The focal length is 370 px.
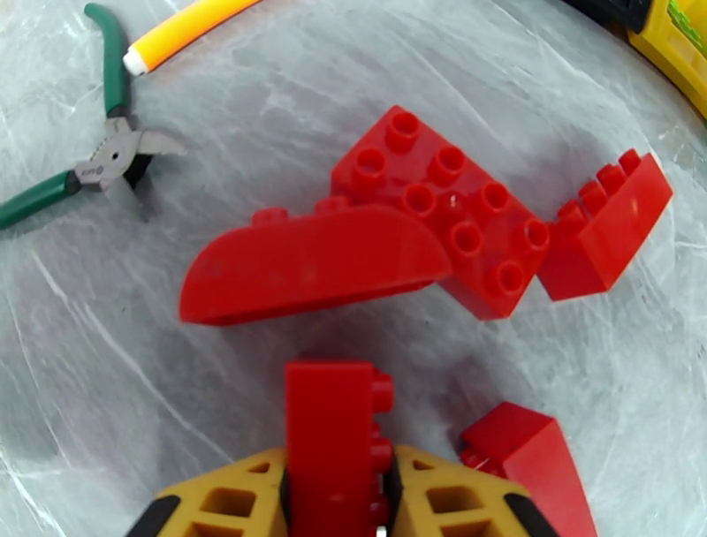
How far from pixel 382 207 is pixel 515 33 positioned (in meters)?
0.137

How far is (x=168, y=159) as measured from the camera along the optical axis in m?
0.116

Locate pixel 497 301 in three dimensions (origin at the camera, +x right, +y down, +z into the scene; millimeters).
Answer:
(42, 7, 95)

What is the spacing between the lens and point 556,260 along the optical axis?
0.100 meters

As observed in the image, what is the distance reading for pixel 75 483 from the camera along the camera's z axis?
9.7 centimetres

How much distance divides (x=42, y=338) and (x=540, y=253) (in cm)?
17.5

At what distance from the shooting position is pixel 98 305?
10.8cm

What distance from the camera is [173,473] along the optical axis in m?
0.101

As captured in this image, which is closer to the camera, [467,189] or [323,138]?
[467,189]

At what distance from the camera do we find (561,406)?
4.33 inches

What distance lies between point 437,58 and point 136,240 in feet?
0.438

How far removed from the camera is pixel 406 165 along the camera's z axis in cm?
9.8

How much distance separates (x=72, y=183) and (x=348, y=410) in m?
0.122

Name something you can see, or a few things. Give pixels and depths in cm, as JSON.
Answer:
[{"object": "table", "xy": [601, 370], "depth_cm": 11.2}, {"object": "red brick", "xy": [329, 415], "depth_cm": 7.5}]

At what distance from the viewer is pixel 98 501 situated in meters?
0.096

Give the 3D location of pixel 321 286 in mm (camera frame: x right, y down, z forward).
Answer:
(-5, 2, 81)

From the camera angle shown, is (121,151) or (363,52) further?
(363,52)
